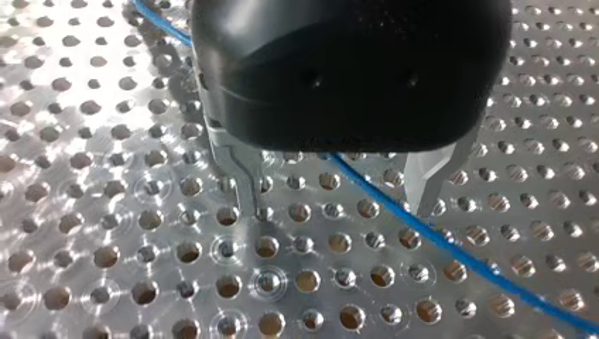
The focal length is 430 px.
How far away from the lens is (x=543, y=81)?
8.91 inches

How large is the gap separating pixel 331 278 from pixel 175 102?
0.105 meters

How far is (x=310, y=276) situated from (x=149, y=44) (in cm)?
13.9

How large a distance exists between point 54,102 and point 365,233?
0.145 metres

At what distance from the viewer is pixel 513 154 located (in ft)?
0.649

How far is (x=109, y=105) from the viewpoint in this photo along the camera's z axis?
0.623 feet

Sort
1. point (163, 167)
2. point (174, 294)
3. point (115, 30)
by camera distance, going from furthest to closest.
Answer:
1. point (115, 30)
2. point (163, 167)
3. point (174, 294)

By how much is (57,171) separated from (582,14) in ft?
0.983

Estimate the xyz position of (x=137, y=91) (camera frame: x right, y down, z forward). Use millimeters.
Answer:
(-76, -42, 196)

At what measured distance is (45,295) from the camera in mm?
146

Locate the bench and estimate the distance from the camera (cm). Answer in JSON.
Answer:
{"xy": [106, 247], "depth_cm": 15.7}

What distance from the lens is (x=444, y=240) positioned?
169 mm

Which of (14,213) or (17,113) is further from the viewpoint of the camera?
(17,113)

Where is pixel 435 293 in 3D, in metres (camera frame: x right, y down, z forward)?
(0.049, 0.041, 0.160)

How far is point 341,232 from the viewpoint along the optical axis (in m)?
0.169

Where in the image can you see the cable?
[452, 245]

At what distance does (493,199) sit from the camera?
18.5 centimetres

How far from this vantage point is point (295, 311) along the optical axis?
0.151 meters

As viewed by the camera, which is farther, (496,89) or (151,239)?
(496,89)
